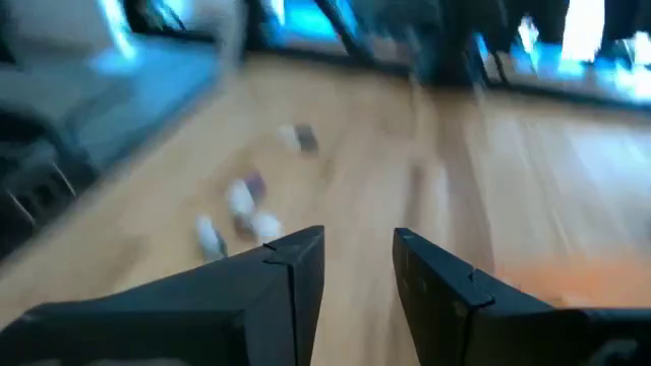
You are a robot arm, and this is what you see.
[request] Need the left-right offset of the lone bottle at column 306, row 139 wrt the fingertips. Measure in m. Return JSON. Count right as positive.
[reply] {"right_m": -0.044}
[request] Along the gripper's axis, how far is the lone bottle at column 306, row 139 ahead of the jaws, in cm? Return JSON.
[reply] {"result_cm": 32.5}
